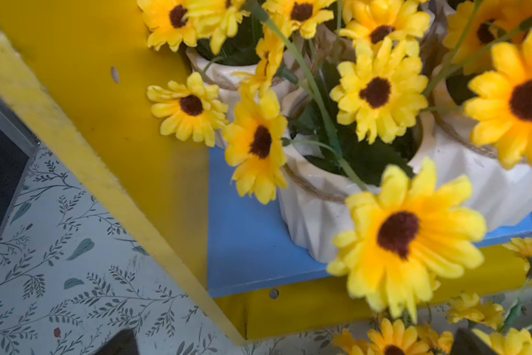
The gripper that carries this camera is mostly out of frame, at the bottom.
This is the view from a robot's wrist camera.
1. Give me the in-plane correction for aiming the gripper at the twine at x=297, y=178. (in centimeters) Just the number. Use signs: + is right and up.
0.2, 0.9
2. From the fingertips, how far forward (along the gripper axis) is the blue board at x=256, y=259 in centimeters? Just the number.
9.8
3. From this vantage point, how far off is the twine at x=297, y=178 in centimeters? Just the number.
16.0
4. distance gripper fingertips→the sunflower pot at x=313, y=208 in centimeters? Just the number.
7.5
5. aligned with the blue board within 3 cm? (yes/no)
No.
